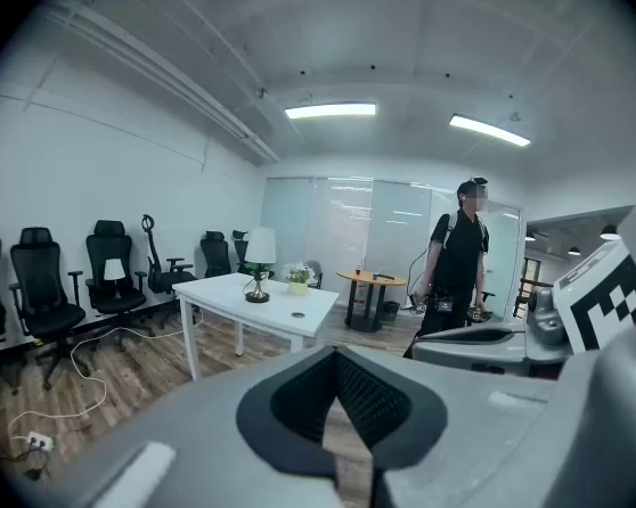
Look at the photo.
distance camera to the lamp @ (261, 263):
2.8 feet
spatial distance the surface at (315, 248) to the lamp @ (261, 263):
7.7 feet
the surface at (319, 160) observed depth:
10.2 feet
